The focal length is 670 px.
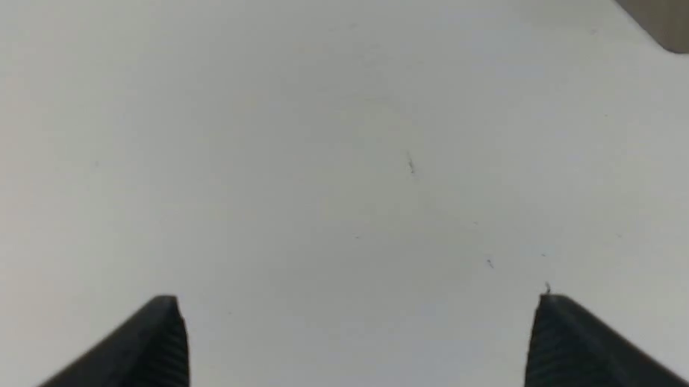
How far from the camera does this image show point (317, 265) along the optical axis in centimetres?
29.3

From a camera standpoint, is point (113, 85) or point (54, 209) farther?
point (113, 85)

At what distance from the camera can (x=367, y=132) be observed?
0.351m

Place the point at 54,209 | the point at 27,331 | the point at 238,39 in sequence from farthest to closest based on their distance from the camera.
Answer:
the point at 238,39 → the point at 54,209 → the point at 27,331

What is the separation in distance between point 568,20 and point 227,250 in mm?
257

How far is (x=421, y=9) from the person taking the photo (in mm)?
430

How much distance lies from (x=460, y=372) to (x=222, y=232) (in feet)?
0.404

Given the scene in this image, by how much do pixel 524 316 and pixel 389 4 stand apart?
0.241 meters

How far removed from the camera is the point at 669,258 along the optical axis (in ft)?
0.947

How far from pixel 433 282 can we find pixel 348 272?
36 millimetres

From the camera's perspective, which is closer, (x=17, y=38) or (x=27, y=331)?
(x=27, y=331)

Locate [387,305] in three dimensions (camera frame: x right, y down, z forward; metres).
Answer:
(0.017, 0.046, 0.277)

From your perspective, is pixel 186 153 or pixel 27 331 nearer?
pixel 27 331

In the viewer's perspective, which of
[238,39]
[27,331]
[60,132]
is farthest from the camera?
[238,39]

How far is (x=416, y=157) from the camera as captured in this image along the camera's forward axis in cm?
33.6

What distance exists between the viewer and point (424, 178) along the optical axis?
12.85 inches

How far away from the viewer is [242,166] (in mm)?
337

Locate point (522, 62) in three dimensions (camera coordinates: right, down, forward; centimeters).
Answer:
(10.2, -7.6, 38.6)

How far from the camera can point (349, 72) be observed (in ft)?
1.269

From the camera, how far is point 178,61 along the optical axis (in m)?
0.402

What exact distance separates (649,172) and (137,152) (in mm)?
254

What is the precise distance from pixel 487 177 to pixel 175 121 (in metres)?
0.168

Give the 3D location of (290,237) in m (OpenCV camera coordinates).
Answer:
(-0.024, 0.020, 0.304)
